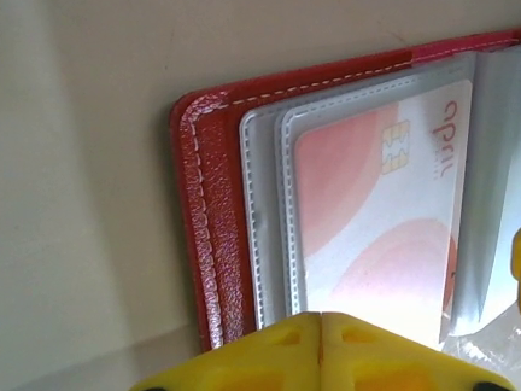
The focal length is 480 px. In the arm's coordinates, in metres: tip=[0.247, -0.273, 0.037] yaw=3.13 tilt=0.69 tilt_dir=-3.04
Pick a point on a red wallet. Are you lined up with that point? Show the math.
Red wallet: at (210, 221)
Going straight down, the gripper lands at: (288, 309)
Gap right in the image ≈ -0.014 m
Gap up in the image ≈ 0.025 m
Image right, in the arm's axes = (cos(yaw), sin(yaw)) = (cos(3.13), sin(3.13)) = (-1.000, 0.012)
Image up, in the arm's axes = (-sin(yaw), cos(yaw)) = (-0.012, -1.000)
Move = gap right × image right + gap up × image up = -0.014 × (-1.000, 0.012) + 0.025 × (-0.012, -1.000) = (0.014, -0.025) m
Goal = tip + move = (0.247, -0.273) + (0.014, -0.025) = (0.261, -0.298) m
Length of the move = √(0.014² + (-0.025)²) = 0.029 m
Lined up (within 0.02 m)? 0.029 ≥ 0.02, so no
